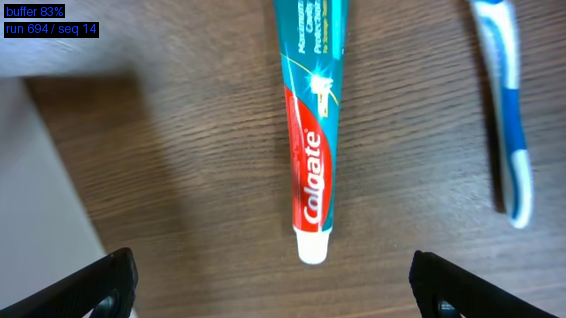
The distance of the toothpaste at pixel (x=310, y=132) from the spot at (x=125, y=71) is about 10 cm.
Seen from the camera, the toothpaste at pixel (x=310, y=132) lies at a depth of 13 cm.
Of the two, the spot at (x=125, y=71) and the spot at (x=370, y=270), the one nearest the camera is the spot at (x=125, y=71).
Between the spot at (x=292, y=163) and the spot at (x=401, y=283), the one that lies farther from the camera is the spot at (x=401, y=283).
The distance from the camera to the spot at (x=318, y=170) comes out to 13 cm.
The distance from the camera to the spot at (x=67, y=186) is 17 cm.
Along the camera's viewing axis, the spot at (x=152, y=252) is 19 cm out.
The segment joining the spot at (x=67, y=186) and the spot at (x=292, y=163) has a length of 13 cm.
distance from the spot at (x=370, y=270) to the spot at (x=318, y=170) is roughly 9 cm
